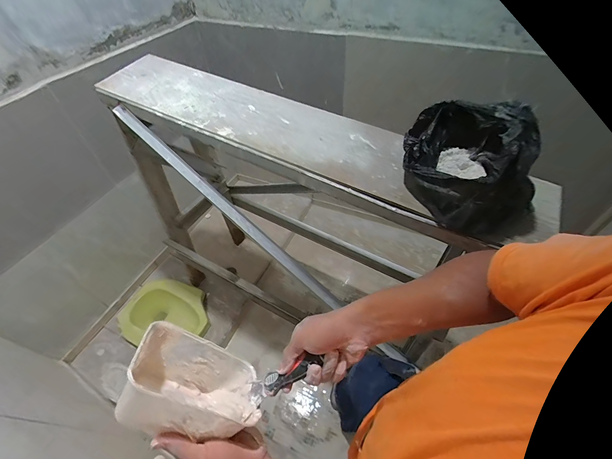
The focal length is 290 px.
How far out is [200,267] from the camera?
3.984 feet

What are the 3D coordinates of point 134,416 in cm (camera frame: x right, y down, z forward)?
(-19.7, 21.5, 33.2)

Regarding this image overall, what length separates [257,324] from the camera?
4.872 ft

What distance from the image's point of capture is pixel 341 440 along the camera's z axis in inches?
47.44

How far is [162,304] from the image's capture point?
1.485 meters

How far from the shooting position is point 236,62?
1573 millimetres

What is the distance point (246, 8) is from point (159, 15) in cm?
39.1

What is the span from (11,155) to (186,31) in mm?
965

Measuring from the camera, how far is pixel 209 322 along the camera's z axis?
1.463 metres

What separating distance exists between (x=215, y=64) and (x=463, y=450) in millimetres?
1831

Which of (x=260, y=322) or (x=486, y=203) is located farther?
(x=260, y=322)

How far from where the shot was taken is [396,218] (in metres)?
0.569

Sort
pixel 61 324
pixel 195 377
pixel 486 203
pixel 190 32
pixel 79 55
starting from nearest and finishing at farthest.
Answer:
pixel 195 377 → pixel 486 203 → pixel 79 55 → pixel 61 324 → pixel 190 32

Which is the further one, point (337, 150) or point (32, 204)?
point (32, 204)

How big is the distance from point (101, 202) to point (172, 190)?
44.7cm

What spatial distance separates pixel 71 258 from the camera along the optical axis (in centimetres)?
127.5

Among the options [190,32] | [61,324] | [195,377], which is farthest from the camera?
[190,32]

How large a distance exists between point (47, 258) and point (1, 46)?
75.9 centimetres

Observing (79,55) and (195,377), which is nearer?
(195,377)

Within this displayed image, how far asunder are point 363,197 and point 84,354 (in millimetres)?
1503

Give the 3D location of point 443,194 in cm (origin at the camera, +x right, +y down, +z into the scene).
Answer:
(24.1, -6.2, 50.6)

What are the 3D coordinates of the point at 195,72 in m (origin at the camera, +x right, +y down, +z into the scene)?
(-0.312, -0.444, 0.820)

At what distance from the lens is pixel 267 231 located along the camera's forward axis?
66.05 inches
